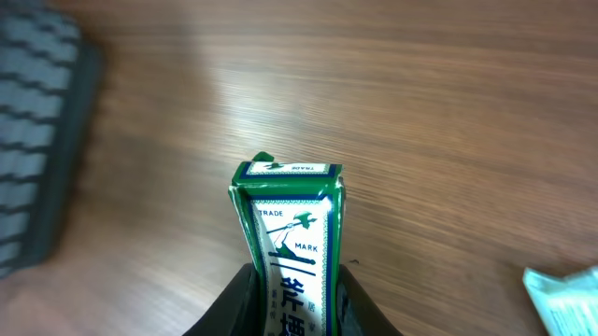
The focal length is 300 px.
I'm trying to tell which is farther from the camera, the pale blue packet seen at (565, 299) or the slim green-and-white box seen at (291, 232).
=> The pale blue packet.
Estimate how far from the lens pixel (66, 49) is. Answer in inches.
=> 14.5 inches.
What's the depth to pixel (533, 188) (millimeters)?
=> 230 millimeters.
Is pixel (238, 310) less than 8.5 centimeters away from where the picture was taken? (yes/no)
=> Yes.
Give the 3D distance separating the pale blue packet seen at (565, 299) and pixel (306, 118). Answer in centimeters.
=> 24.4 centimeters.
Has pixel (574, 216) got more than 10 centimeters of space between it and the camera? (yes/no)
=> Yes.
